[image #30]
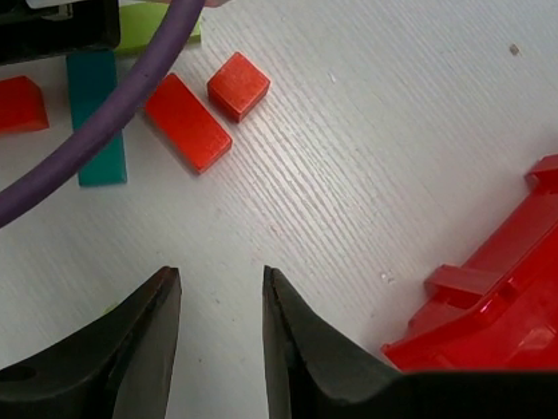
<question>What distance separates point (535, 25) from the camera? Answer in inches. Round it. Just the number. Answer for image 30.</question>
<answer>13</answer>
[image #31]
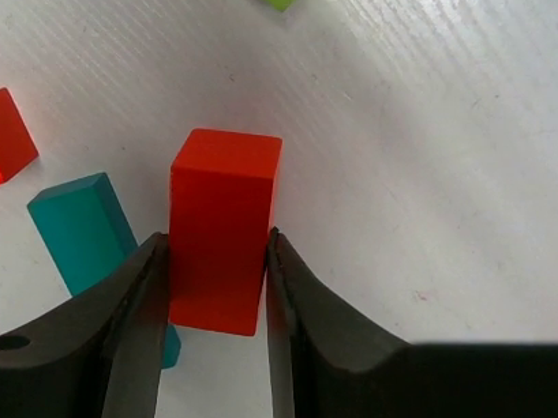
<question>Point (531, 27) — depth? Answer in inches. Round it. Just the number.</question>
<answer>6</answer>
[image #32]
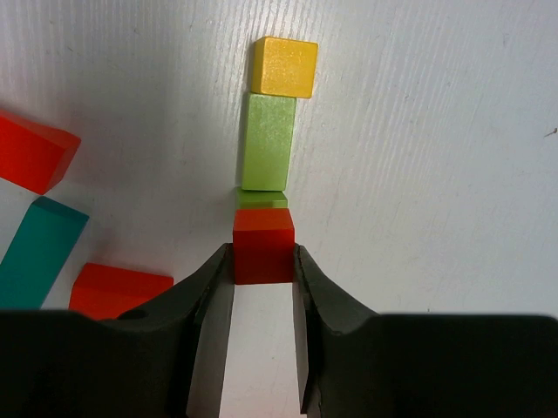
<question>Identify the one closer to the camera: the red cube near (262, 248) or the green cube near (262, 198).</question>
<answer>red cube</answer>
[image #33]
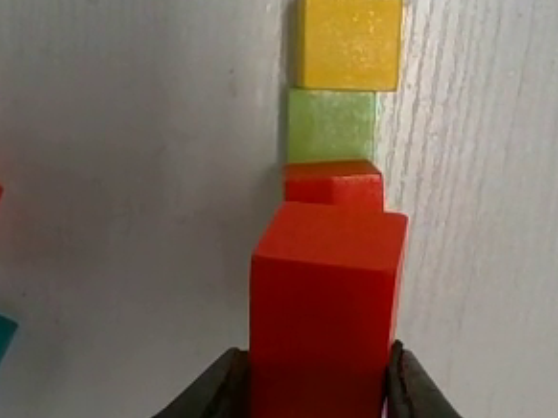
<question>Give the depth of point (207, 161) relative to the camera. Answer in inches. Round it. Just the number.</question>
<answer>9</answer>
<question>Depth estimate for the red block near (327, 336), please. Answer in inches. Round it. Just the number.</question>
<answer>5</answer>
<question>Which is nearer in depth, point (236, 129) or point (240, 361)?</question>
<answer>point (240, 361)</answer>
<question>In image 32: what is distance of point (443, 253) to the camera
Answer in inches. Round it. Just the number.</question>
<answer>10</answer>
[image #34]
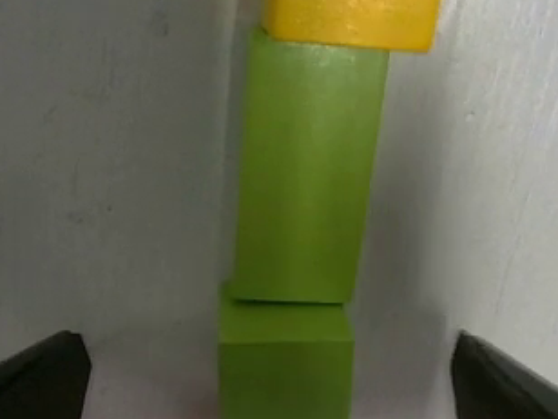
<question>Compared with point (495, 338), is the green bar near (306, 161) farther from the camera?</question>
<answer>No</answer>
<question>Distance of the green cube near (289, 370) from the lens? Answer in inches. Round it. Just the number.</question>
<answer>5</answer>
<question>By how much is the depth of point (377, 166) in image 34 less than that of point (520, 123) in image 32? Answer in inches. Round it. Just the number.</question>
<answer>3</answer>
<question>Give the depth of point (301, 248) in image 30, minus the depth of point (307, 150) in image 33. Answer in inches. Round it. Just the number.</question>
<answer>4</answer>
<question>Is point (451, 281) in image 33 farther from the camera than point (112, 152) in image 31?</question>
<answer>Yes</answer>
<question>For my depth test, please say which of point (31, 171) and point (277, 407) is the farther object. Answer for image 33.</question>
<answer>point (31, 171)</answer>
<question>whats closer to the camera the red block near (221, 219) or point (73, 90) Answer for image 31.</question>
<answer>red block near (221, 219)</answer>
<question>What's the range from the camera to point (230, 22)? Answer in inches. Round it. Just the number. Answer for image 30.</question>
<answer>12</answer>
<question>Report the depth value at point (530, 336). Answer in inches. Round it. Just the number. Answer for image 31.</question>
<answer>8</answer>
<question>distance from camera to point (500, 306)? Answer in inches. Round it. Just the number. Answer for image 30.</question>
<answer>9</answer>
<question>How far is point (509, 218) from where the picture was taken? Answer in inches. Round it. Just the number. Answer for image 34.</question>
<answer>6</answer>
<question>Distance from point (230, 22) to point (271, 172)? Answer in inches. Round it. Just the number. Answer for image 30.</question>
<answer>4</answer>
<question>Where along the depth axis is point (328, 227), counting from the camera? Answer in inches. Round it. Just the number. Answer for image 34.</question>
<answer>5</answer>
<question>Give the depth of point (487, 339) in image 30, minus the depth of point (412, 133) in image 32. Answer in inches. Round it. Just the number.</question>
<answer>4</answer>
